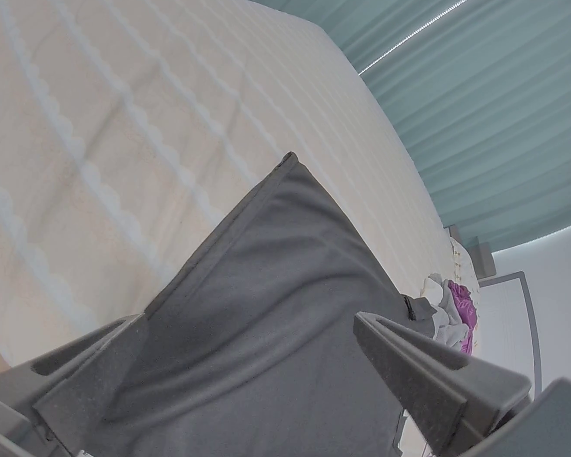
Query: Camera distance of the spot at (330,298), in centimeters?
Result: About 30.9 cm from the camera.
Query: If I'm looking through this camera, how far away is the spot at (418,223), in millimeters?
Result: The depth is 804 mm.
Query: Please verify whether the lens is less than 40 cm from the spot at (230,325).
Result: yep
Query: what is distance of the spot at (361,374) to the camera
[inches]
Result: About 12.6 in.
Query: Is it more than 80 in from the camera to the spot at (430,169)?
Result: nope
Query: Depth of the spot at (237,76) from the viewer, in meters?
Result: It's about 0.312 m away.
